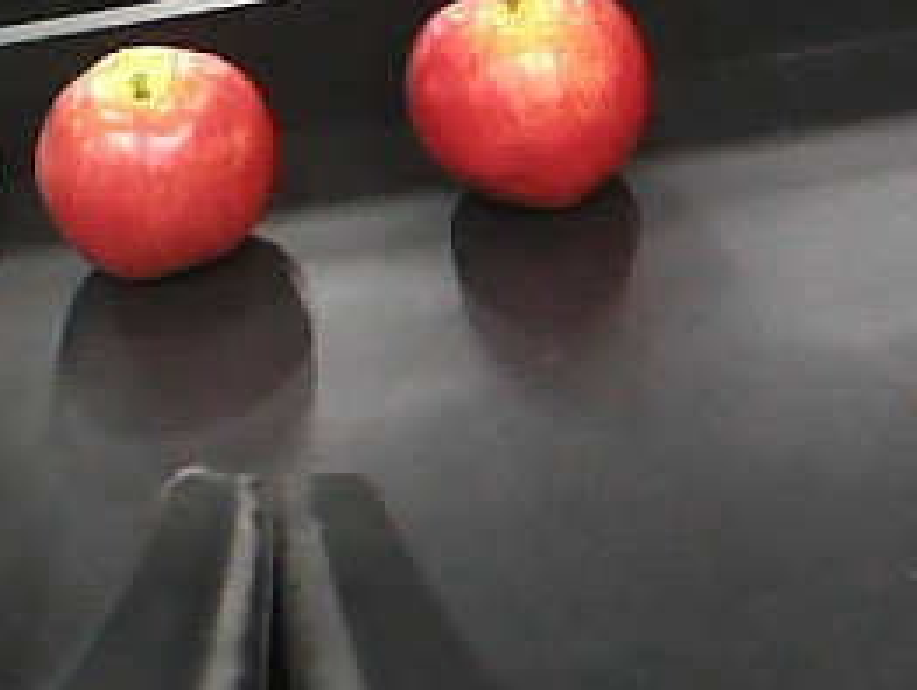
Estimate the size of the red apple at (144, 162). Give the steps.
Actual size ≈ 9.6 cm
Endpoints: (36, 162), (274, 162)
Apparent size = 274 - 36 = 238 px
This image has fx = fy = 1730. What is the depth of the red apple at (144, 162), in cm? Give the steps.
Depth = focal length · actual size / apparent size = 1730 · 9.6 / 238 = 69.8 cm
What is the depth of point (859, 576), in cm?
48.6
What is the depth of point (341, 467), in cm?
57.9
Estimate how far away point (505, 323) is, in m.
0.639
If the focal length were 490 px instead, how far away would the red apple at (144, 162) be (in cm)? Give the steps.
Depth = focal length · actual size / apparent size = 490 · 9.6 / 238 = 19.8 cm
